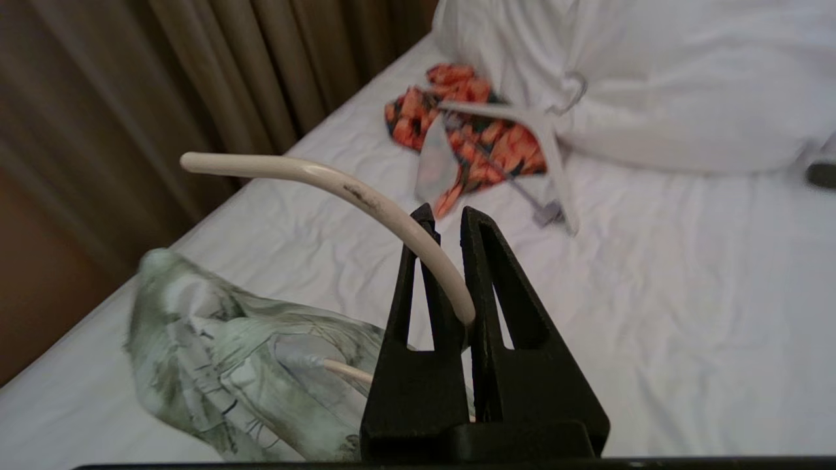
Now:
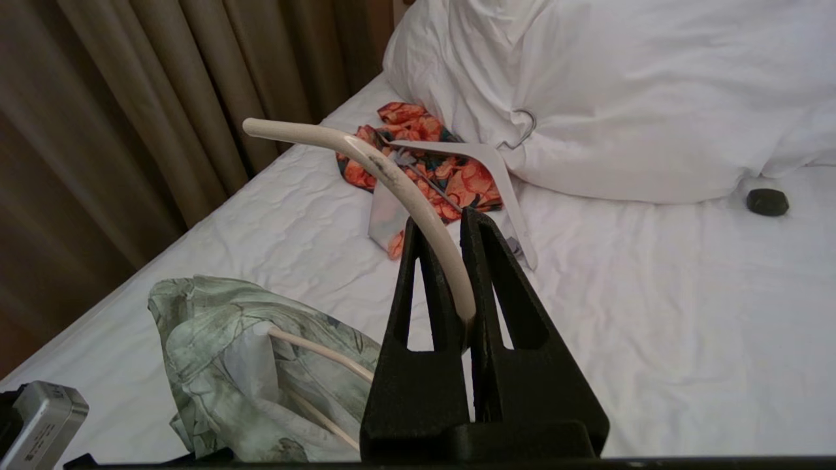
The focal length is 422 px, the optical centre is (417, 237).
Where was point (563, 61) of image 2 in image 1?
[620, 23]
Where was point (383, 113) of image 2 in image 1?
[431, 75]
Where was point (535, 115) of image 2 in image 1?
[586, 79]
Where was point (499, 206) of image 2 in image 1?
[543, 171]
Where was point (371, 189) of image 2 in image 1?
[418, 149]
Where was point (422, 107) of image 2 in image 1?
[470, 69]
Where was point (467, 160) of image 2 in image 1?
[514, 124]
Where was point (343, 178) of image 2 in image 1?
[391, 138]
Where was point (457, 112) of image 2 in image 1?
[506, 74]
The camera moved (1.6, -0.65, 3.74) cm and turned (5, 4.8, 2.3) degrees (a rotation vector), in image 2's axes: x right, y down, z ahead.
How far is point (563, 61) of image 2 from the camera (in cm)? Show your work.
Same point in image 1: (620, 23)
Lens distortion: small
Without the rotation = (620, 23) rotated by (-5, -4.8, -2.3) degrees = (564, 67)
Parallax in y = 67 - 61 = 6 px, too small to triangulate
Depth ≈ 74.0 cm
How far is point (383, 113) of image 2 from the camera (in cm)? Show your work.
Same point in image 1: (431, 75)
Lens distortion: small
Without the rotation = (431, 75) rotated by (-5, -4.8, -2.3) degrees = (390, 116)
Parallax in x = 390 - 383 = 7 px, too small to triangulate
Depth ≈ 100.5 cm
